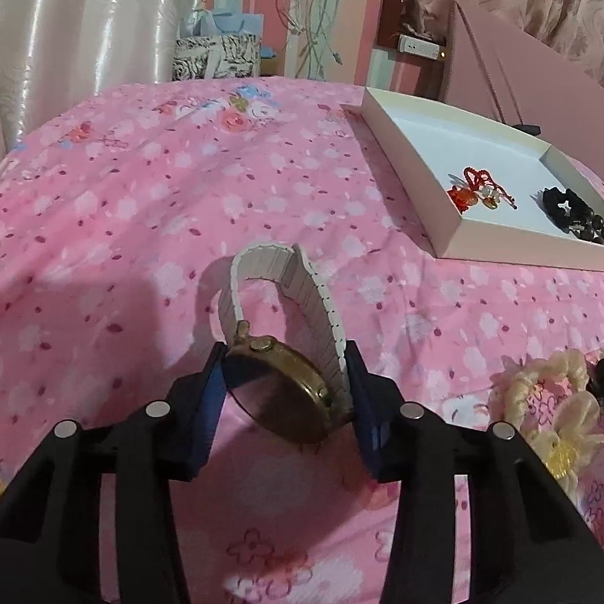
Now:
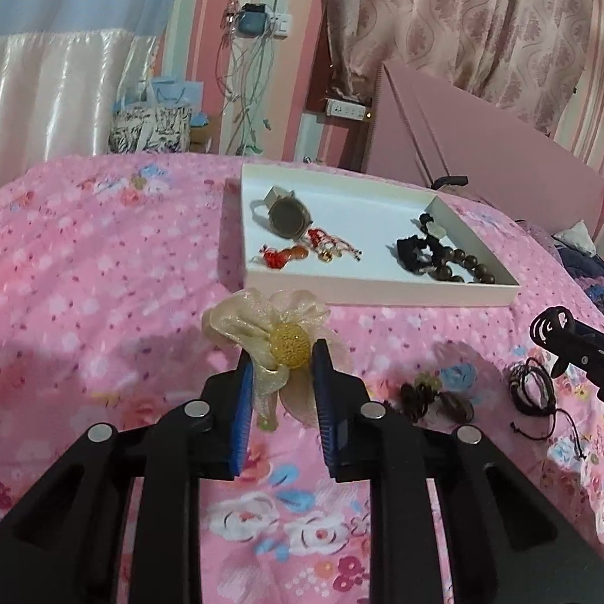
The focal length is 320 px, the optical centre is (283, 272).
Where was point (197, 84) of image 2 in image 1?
[257, 16]
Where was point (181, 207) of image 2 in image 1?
[307, 133]
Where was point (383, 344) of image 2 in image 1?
[571, 314]
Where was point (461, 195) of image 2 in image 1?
hidden
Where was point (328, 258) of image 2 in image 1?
[493, 205]
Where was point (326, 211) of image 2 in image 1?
[467, 149]
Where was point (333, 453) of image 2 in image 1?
on the gripper
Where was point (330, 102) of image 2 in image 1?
[403, 38]
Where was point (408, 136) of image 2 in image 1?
[484, 79]
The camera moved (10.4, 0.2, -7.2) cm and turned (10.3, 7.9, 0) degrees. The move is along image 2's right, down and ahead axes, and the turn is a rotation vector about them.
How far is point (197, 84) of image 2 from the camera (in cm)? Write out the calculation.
In image 1: (257, 16)
Lens distortion: too large to triangulate
Depth by eye ~ 93.8 cm
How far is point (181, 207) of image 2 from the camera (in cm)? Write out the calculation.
In image 1: (307, 133)
Lens distortion: too large to triangulate
Depth by eye ~ 36.1 cm
